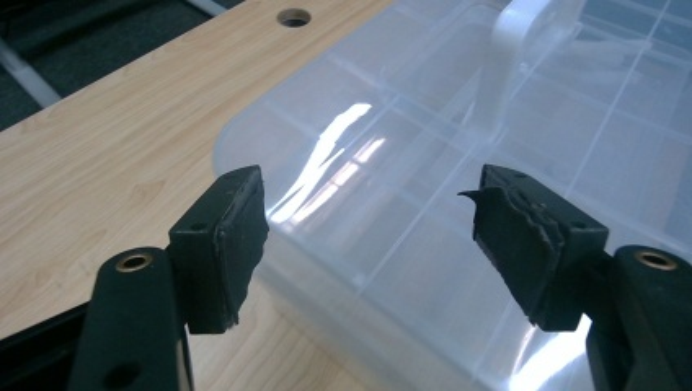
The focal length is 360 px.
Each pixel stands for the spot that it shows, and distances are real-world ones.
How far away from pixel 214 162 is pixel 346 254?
0.166 m

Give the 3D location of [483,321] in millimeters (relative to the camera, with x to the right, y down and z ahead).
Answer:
(112, 103, 288)

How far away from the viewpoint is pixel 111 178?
349 mm

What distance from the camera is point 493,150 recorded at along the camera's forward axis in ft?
1.262

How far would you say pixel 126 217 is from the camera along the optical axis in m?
0.327

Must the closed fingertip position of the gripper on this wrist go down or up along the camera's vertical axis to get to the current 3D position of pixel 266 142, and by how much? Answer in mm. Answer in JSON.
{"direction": "up", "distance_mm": 53}

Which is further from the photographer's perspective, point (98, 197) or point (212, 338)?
point (98, 197)

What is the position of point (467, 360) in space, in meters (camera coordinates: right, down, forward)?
(0.094, 0.128, 0.272)

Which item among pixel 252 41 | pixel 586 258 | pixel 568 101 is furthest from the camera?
pixel 252 41

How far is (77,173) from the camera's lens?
35.0 centimetres

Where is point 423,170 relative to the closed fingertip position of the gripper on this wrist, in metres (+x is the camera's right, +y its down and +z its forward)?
(0.076, -0.022, 0.261)

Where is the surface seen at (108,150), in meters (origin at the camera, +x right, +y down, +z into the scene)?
(-0.248, -0.047, 0.367)

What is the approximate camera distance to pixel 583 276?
7.5 centimetres

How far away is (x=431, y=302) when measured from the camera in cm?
29.6

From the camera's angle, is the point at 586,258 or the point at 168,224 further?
the point at 168,224

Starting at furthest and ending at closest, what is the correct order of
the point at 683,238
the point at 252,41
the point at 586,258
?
the point at 252,41
the point at 683,238
the point at 586,258

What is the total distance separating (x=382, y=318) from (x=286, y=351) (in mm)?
80

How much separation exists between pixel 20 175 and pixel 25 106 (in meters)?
1.248

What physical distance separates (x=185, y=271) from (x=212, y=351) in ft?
0.758

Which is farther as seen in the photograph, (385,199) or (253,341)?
(385,199)

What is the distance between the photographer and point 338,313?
287 millimetres

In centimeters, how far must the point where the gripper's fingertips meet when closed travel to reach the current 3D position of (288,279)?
21.4

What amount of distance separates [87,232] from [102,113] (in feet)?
0.502

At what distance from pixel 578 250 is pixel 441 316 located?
23.5cm

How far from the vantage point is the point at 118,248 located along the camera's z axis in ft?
1.018

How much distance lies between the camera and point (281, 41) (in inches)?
18.83

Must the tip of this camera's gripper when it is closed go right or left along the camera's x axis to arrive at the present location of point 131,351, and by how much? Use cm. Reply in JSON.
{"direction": "left", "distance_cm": 3.5}
